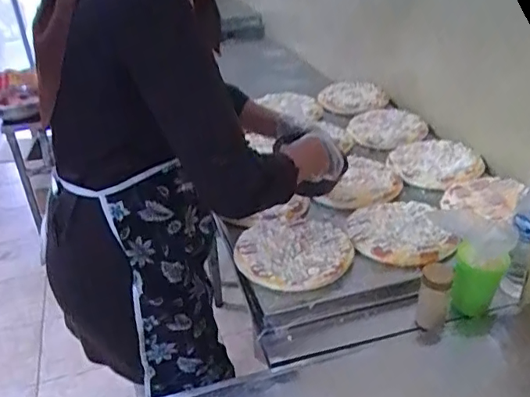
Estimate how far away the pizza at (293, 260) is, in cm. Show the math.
Opposite edges: (233, 255), (354, 255)
Actual span: about 21.6 cm
Span in the image = 354 - 233 = 121 px
Focal length: about 540 px
Distance from the camera = focal length * actual span / span in the image = 540 * 21.6 / 121 = 96.4 cm
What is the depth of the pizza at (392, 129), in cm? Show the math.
Opposite edges: (347, 131), (428, 127)
Actual span: about 21.2 cm
Span in the image = sqrt((428 - 347)^2 + (131 - 127)^2) = 81 px
Distance from the camera = focal length * actual span / span in the image = 540 * 21.2 / 81 = 141.3 cm
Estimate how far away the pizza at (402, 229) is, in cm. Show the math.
Opposite edges: (348, 236), (456, 236)
Actual span: about 20.0 cm
Span in the image = 456 - 348 = 108 px
Distance from the camera = focal length * actual span / span in the image = 540 * 20.0 / 108 = 100.0 cm
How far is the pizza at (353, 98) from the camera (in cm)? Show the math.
Opposite edges: (317, 98), (389, 98)
Actual span: about 21.8 cm
Span in the image = 389 - 317 = 72 px
Distance from the camera = focal length * actual span / span in the image = 540 * 21.8 / 72 = 163.5 cm
